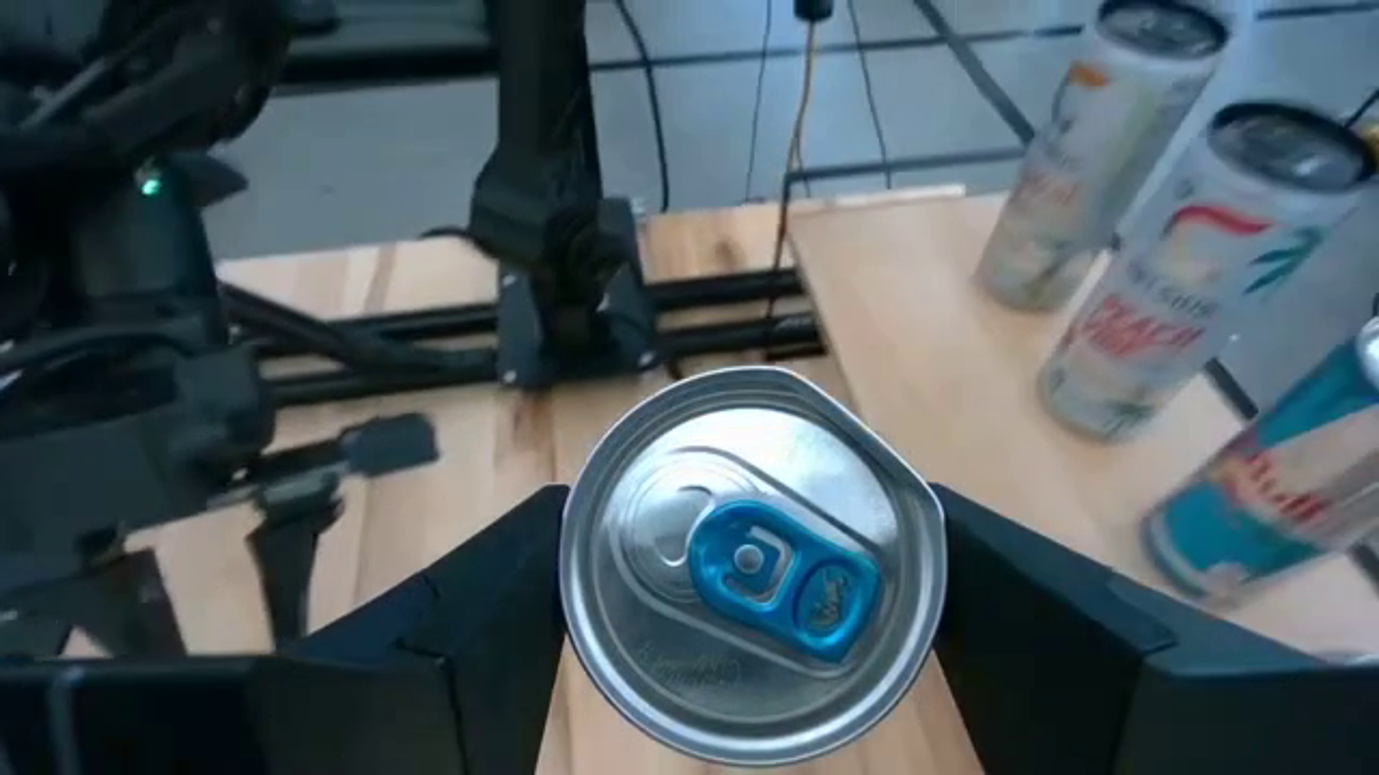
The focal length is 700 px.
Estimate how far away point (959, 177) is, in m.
2.044
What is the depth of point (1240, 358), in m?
1.595
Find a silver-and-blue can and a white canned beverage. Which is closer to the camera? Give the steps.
Silver-and-blue can: at (1276, 504), depth ≈ 25.3 cm
White canned beverage: at (1136, 76), depth ≈ 29.6 cm
Comparison: 25.3 < 29.6
Closer to the camera: silver-and-blue can
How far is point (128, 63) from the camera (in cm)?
20.8
